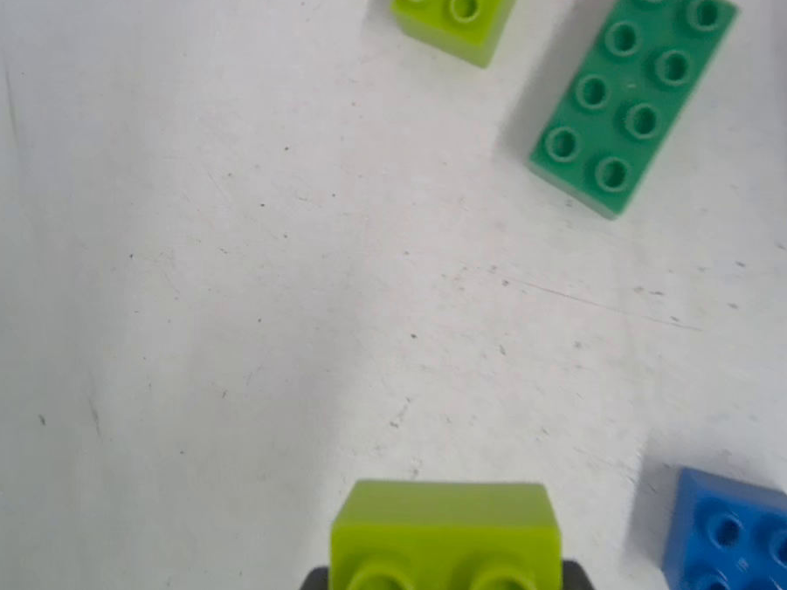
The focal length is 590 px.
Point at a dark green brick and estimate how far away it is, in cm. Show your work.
Position in the image: (664, 29)
Edges: (582, 60), (678, 115)
Size in the image = √((678 - 582)² + (115 - 60)²) = 111 px
True size ≈ 2.8 cm
Depth = focal length × true size / size in the image = 590 × 2.8 / 111 = 14.9 cm
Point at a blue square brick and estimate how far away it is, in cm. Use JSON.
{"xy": [739, 538], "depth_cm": 15.0}
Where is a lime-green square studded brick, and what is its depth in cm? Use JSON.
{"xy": [442, 552], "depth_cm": 7.5}
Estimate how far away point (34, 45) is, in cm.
19.7
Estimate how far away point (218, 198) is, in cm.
18.8
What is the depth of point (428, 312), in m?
0.180
